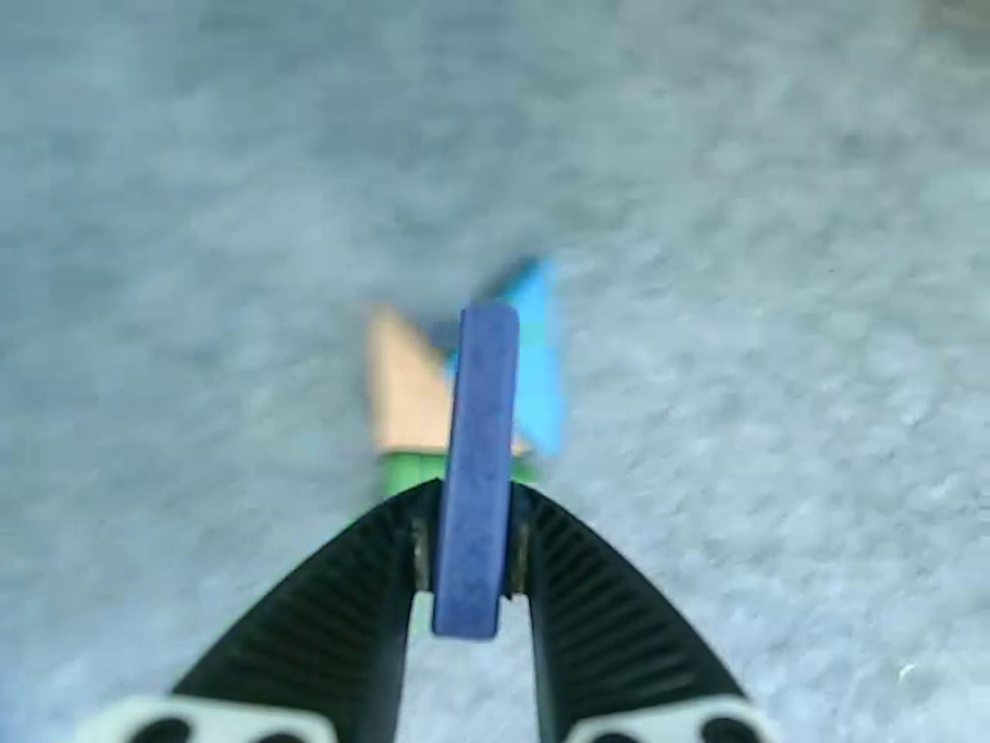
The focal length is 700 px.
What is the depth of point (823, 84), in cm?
14.1
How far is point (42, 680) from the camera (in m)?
0.21
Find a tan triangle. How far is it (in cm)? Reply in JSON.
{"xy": [407, 383], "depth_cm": 15.9}
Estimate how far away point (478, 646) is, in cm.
20.2
